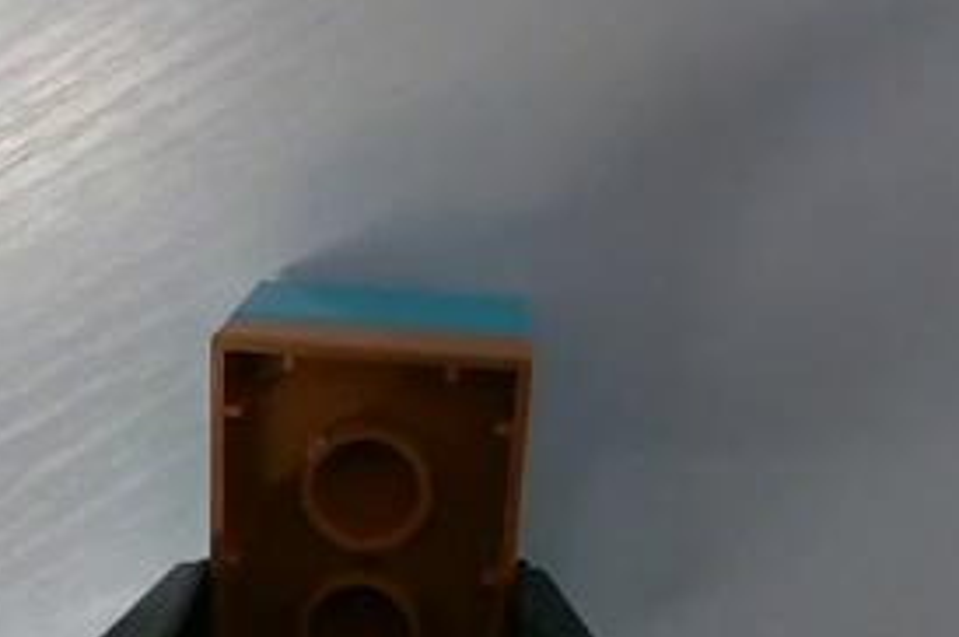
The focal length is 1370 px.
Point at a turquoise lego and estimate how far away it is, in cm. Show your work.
Position in the image: (379, 306)
Edges: (247, 298), (530, 315)
Apparent span = √((530 - 247)² + (315 - 298)²) = 284 px
True span ≈ 3.1 cm
Distance = focal length × true span / apparent span = 1370 × 3.1 / 284 = 15.0 cm
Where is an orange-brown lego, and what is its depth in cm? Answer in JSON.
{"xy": [369, 481], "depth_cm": 13.5}
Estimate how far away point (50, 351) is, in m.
0.165
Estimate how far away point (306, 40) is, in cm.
15.3
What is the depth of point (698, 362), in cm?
16.3
